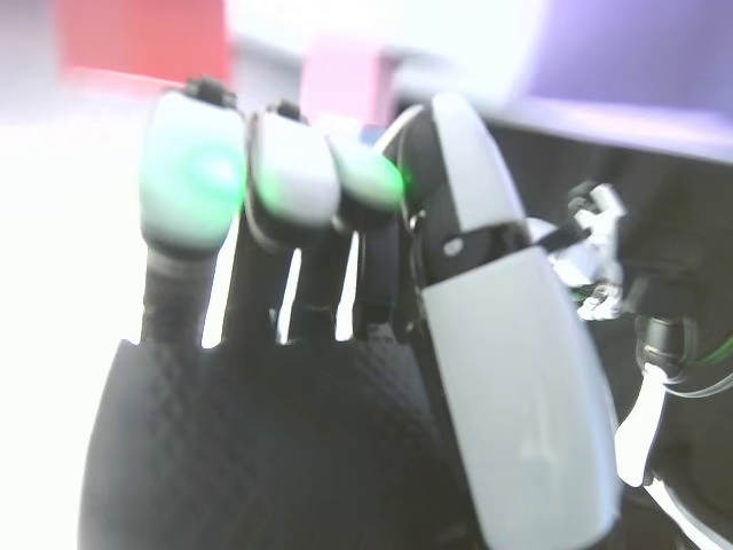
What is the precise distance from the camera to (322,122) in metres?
0.315

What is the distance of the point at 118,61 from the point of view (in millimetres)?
149

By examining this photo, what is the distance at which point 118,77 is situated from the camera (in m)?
0.151

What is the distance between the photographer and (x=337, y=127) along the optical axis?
316 mm

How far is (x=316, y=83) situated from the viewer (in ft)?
0.988

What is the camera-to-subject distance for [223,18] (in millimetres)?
173
